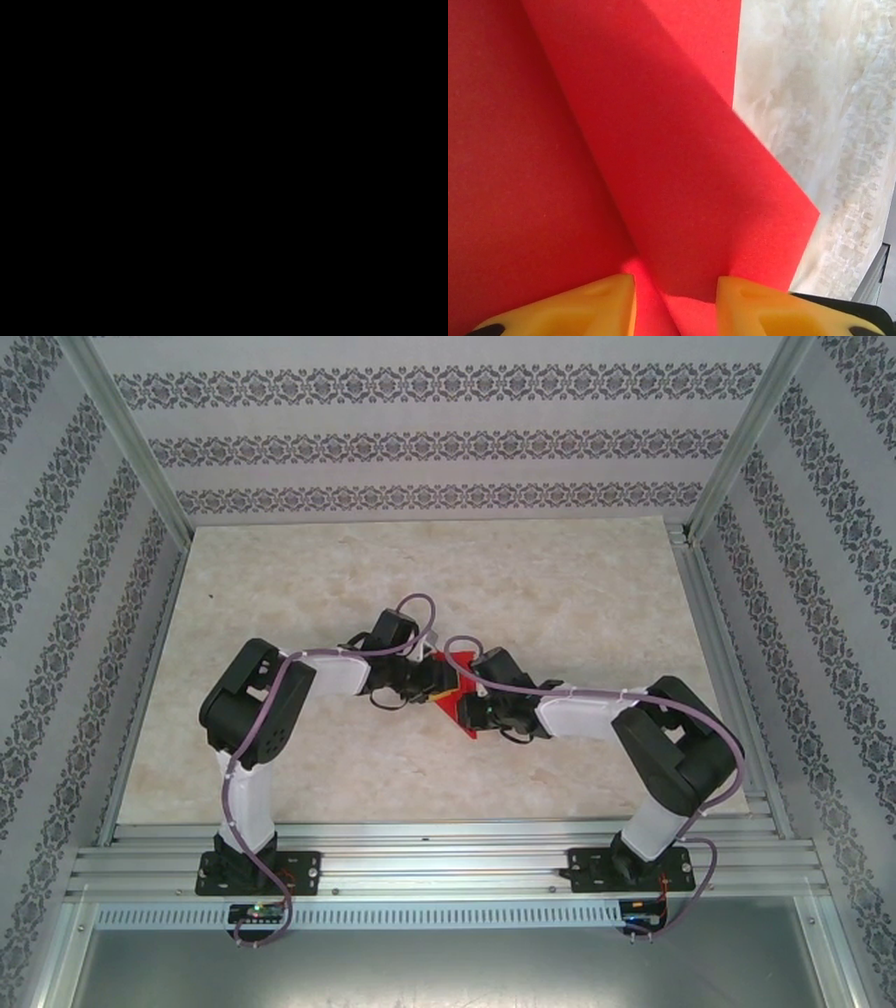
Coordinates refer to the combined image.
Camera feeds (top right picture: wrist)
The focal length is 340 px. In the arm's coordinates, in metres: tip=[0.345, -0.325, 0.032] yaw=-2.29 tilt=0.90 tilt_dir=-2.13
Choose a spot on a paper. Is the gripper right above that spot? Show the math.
Paper: pixel (663, 130)
Spot straight below the gripper: (664, 284)
Offset right in the image ≈ 0.001 m
Offset up in the image ≈ 0.044 m
Image right, in the arm's axes = (cos(yaw), sin(yaw)) = (cos(-2.29), sin(-2.29)) = (-0.659, -0.752)
Image up, in the arm's axes = (-sin(yaw), cos(yaw)) = (0.752, -0.659)
Move = offset right × image right + offset up × image up = 0.001 × (-0.659, -0.752) + 0.044 × (0.752, -0.659) = (0.032, -0.030) m
Goal = tip + move = (0.345, -0.325) + (0.032, -0.030) = (0.377, -0.355) m
Distance to move = √(0.032² + (-0.030)²) = 0.044 m
Lined up (within 0.02 m)? 0.044 ≥ 0.02, so no
